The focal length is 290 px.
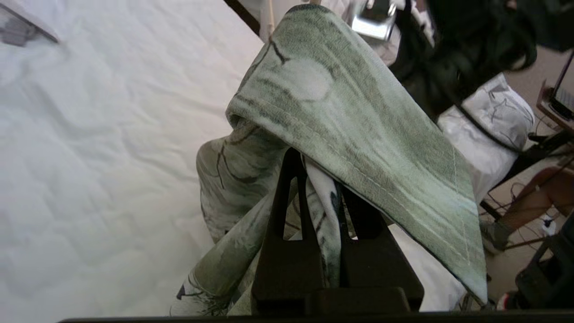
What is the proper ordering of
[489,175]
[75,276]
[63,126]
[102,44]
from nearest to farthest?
[75,276], [63,126], [102,44], [489,175]

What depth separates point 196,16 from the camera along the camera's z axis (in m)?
0.745

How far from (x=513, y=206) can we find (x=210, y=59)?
1757mm

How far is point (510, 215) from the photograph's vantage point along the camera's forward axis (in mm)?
1625

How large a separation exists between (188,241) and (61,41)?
0.481m

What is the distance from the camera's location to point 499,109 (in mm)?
1318

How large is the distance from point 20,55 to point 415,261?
801mm

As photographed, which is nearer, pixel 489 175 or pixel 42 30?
pixel 42 30

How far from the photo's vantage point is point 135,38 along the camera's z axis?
62.1 centimetres

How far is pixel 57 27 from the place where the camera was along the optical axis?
22.48 inches

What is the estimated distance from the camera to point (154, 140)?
487 mm

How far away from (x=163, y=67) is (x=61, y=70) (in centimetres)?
17.2

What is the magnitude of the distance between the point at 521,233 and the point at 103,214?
7.698ft

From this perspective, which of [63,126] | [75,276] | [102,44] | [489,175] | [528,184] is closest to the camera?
[75,276]

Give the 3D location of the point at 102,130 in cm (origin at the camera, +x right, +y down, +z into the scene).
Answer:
(-29.7, -5.9, 46.5)

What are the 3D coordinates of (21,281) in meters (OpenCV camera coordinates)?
(-0.293, 0.126, 0.320)

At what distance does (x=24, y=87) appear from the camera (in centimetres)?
46.8

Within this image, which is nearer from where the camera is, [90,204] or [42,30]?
[90,204]

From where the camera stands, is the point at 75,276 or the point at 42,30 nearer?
the point at 75,276

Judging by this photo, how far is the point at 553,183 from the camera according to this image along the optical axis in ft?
4.568

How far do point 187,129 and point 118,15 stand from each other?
363 mm

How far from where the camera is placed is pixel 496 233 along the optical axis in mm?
1687

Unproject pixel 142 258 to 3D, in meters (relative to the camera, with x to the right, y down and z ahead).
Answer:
(-0.186, 0.118, 0.374)
